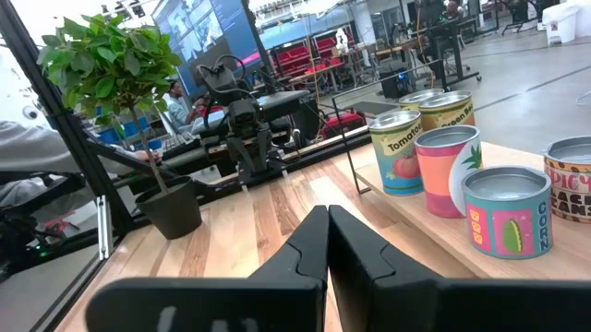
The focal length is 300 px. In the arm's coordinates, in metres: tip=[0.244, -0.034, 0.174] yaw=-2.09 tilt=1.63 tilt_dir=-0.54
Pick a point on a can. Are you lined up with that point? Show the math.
Can: pixel (505, 190)
Where the gripper would land if lowered vertically: below the picture
Offset right in the picture ≈ 0.144 m
Offset up in the picture ≈ 0.141 m
Picture right, in the arm's axes = (cos(yaw), sin(yaw)) = (cos(-2.09), sin(-2.09)) = (-0.496, -0.868)
Picture up, in the arm's axes = (-sin(yaw), cos(yaw)) = (0.868, -0.496)
Move = offset right * picture right + offset up * picture up = 0.144 * (-0.496, -0.868) + 0.141 * (0.868, -0.496) = (0.051, -0.195) m
New position = tip + move = (0.244, -0.034) + (0.051, -0.195) = (0.295, -0.229) m
Distance to move = sqrt(0.051^2 + (-0.195)^2) = 0.202 m
Lined up (within 0.02 m)? 0.202 >= 0.02, so no
